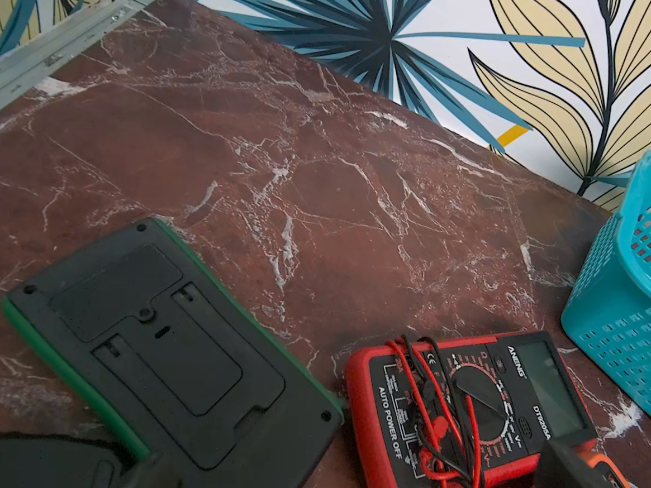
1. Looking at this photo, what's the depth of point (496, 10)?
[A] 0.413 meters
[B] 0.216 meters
A
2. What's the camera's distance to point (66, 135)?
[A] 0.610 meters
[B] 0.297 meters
B
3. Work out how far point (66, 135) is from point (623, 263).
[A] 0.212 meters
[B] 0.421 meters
B
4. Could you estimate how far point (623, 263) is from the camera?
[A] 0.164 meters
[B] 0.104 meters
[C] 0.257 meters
C
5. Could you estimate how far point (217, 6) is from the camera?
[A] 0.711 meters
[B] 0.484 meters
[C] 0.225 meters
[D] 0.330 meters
B
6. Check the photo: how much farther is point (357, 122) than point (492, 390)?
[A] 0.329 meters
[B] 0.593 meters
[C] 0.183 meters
C
